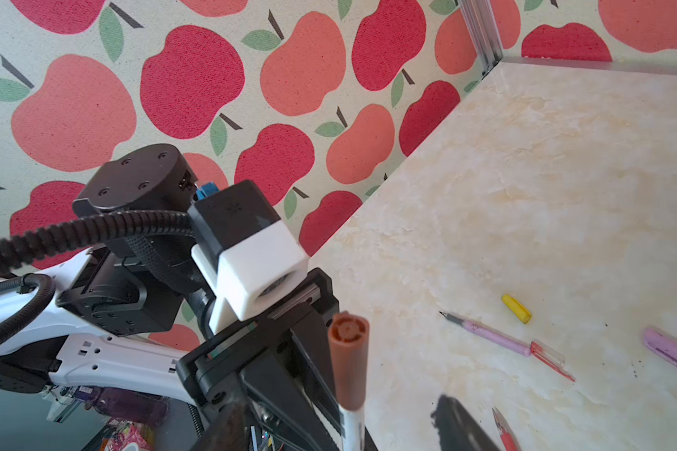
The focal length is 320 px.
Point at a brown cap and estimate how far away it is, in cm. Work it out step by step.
Pixel: (350, 329)
Endpoints: (332, 361), (367, 361)
Size in pixels = 367 - 332 = 35 px
Physical size: about 1.0 cm
Distance from the camera = focal length * physical size / size in pixels = 320 * 1.0 / 35 = 9.1 cm
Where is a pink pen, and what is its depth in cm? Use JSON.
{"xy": [476, 329], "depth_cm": 41.8}
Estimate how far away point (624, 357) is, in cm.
32.3
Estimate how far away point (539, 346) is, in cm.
36.8
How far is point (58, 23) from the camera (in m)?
0.456
